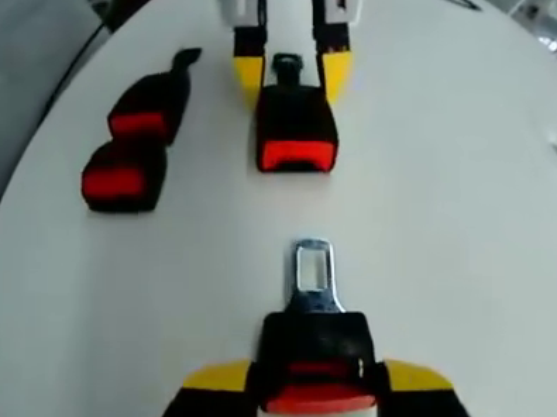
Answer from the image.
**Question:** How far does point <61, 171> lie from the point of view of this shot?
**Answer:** The range from the camera to point <61, 171> is 20.0 cm.

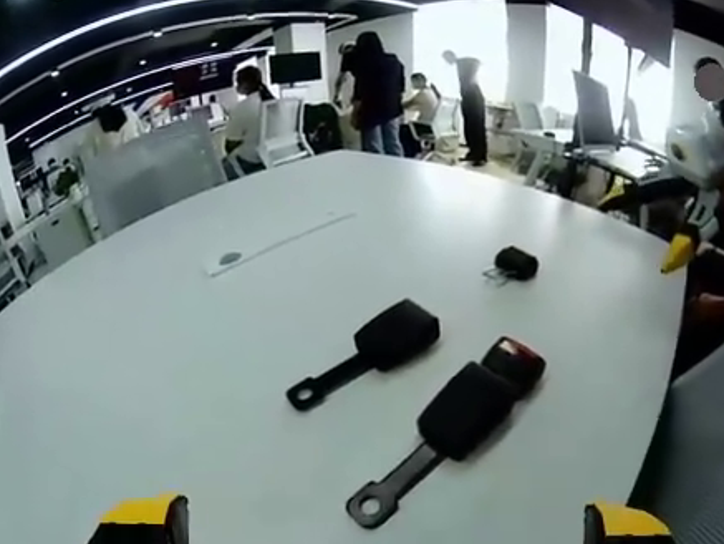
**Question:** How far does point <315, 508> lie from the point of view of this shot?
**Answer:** The range from the camera to point <315, 508> is 20.6 cm.

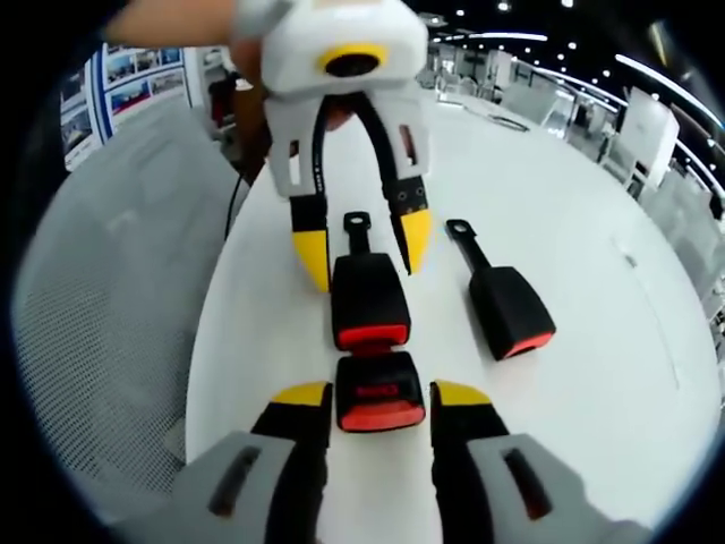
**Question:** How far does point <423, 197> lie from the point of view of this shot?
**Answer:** The range from the camera to point <423, 197> is 14.2 cm.

